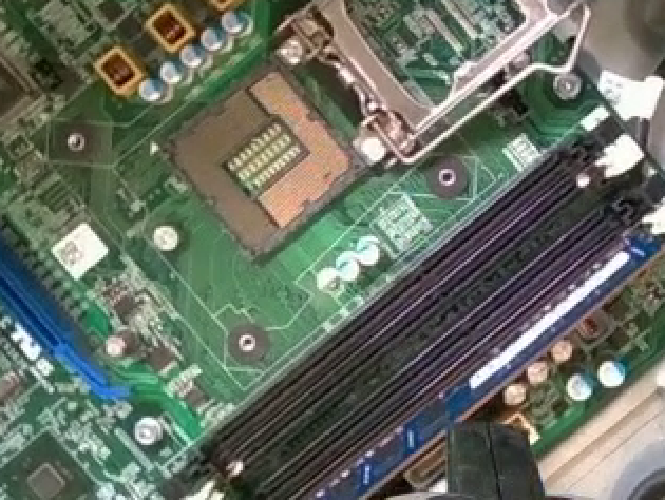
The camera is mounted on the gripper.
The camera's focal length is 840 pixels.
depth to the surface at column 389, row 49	23.2 centimeters.
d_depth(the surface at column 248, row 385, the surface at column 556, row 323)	3.9 centimeters.
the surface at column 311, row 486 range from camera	23.9 centimeters.
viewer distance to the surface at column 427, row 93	23.2 centimeters.
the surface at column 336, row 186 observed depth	23.6 centimeters.
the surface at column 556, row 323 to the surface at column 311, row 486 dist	8.3 centimeters.
